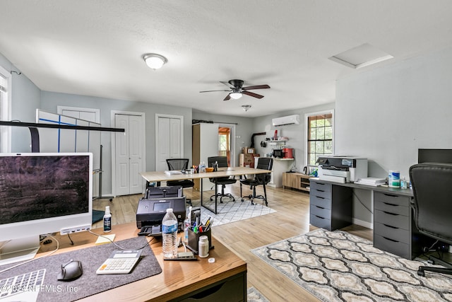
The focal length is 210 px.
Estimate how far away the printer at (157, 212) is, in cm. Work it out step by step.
Edges: (135, 213), (185, 212)
Real size ≈ 32.7 cm
Size in pixels = √((185 − 135)² + (213 − 212)²) = 50 px
Distance = focal length × real size ÷ size in pixels = 210 × 32.7 ÷ 50 = 137.3 cm
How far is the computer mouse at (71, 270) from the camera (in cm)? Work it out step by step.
Edges: (58, 272), (83, 272)
Real size ≈ 10.1 cm
Size in pixels = 83 − 58 = 25 px
Distance = focal length × real size ÷ size in pixels = 210 × 10.1 ÷ 25 = 84.8 cm
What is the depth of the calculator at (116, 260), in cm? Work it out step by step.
Edges: (96, 274), (141, 250)
Real size ≈ 23.5 cm
Size in pixels = √((141 − 96)² + (274 − 250)²) = 51 px
Distance = focal length × real size ÷ size in pixels = 210 × 23.5 ÷ 51 = 96.8 cm
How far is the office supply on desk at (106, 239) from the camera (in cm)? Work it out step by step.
Edges: (96, 240), (115, 237)
Real size ≈ 11.2 cm
Size in pixels = √((115 − 96)² + (240 − 237)²) = 19 px
Distance = focal length × real size ÷ size in pixels = 210 × 11.2 ÷ 19 = 123.8 cm
